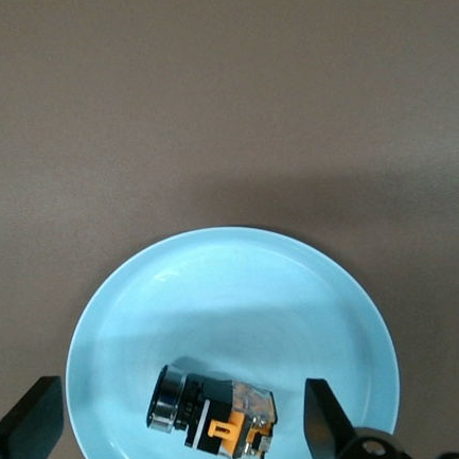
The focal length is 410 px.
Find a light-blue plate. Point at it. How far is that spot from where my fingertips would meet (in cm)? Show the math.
Where the fingertips would meet: pixel (183, 400), depth ≈ 16.4 cm
Light-blue plate: pixel (246, 304), depth ≈ 23.7 cm
Ahead = object depth - fingertip depth = 23.7 - 16.4 = 7.3 cm
Right of the fingertips ≈ 3.2 cm
Down from the fingertips ≈ -2.8 cm
Straight-line distance = √(ahead² + right² + down²) = √(7.3² + 3.2² + (-2.8)²) = 8.4 cm
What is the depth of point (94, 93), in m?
0.23
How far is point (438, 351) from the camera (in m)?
0.24
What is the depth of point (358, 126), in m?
0.23
